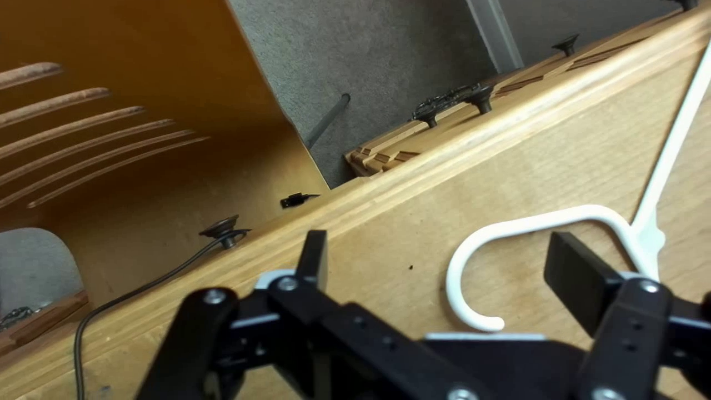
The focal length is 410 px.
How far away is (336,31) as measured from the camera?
91.6cm

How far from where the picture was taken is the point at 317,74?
0.924 metres

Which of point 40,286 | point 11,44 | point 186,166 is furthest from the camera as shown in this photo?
point 40,286

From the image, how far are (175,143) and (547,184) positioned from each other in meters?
0.346

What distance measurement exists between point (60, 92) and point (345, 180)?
28.80 inches

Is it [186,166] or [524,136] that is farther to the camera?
[186,166]

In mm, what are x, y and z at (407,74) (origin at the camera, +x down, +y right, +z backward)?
(-294, 114, -942)

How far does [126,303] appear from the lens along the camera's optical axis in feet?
0.746

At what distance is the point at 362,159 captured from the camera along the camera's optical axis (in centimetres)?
59.2

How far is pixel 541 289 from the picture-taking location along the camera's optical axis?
22.8 centimetres

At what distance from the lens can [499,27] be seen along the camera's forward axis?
88.0cm

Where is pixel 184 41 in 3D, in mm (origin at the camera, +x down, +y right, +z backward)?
(-84, -92, -215)

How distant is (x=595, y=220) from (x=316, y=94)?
2.568 ft

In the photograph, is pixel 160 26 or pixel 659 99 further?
pixel 659 99

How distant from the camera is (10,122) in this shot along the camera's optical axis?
10.37 inches

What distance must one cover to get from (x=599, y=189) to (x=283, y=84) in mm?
803

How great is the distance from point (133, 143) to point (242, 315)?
0.324 meters

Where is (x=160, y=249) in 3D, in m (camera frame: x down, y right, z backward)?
(0.065, -0.272, -0.560)

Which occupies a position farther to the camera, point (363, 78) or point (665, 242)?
point (363, 78)

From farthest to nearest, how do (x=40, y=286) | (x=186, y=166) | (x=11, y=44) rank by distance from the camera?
1. (x=40, y=286)
2. (x=186, y=166)
3. (x=11, y=44)

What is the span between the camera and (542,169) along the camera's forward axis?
0.218 metres

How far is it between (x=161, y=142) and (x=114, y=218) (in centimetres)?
21.9

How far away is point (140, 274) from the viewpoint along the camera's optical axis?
1.854 ft
